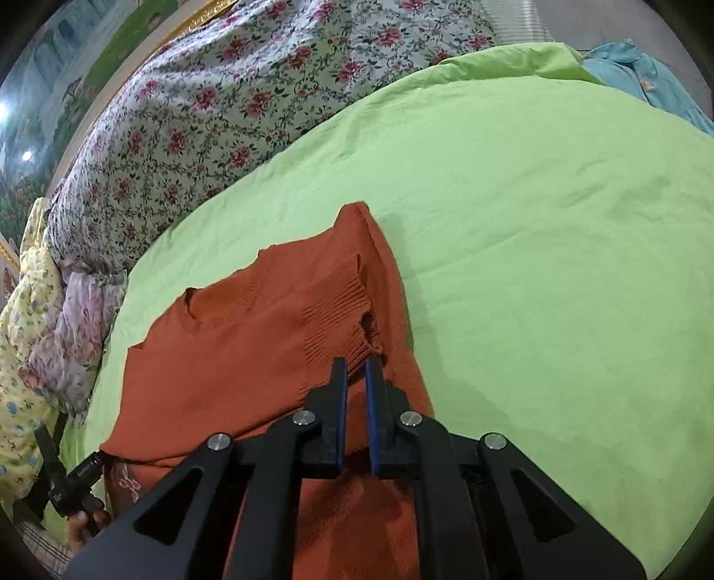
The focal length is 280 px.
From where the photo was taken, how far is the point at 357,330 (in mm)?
163

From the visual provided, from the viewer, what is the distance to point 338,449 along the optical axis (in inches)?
2.82

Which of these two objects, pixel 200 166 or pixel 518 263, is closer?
pixel 518 263

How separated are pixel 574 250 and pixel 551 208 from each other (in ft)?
0.142

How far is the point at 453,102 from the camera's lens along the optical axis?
0.317 metres

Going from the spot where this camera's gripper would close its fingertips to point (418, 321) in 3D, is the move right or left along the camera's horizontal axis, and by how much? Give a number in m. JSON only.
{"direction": "right", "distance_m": 0.038}

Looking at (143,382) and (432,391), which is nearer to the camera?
(432,391)

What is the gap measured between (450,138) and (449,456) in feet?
1.030

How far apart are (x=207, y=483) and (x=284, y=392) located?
129 millimetres

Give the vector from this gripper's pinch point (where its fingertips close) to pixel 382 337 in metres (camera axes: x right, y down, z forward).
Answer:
(0.015, -0.013, 0.028)

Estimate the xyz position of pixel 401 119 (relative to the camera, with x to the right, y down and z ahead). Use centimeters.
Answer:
(7.0, -26.3, 34.3)

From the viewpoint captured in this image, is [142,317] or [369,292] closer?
[369,292]

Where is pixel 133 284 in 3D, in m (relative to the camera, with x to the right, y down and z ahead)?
(-0.513, -0.029, 0.489)

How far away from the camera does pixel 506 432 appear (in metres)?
0.105

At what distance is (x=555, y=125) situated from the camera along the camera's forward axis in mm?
206

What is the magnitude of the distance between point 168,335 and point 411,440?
357 mm

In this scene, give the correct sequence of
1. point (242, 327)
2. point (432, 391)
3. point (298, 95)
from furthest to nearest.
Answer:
1. point (298, 95)
2. point (242, 327)
3. point (432, 391)

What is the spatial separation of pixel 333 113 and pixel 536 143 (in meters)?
0.341

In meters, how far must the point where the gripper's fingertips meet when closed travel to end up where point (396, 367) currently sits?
0.025

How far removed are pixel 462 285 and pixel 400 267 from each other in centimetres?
5.1

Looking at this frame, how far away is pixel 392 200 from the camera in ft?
0.825

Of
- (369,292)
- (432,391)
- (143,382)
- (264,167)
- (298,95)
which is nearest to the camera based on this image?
(432,391)

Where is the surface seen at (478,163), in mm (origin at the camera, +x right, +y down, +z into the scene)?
(118, -128, 222)

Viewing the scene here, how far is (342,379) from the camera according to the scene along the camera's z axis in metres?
0.106

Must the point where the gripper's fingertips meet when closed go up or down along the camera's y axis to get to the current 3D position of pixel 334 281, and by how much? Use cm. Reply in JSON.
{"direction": "up", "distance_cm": 4.8}

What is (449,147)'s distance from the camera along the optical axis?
25.6 cm

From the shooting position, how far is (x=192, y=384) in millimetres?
240
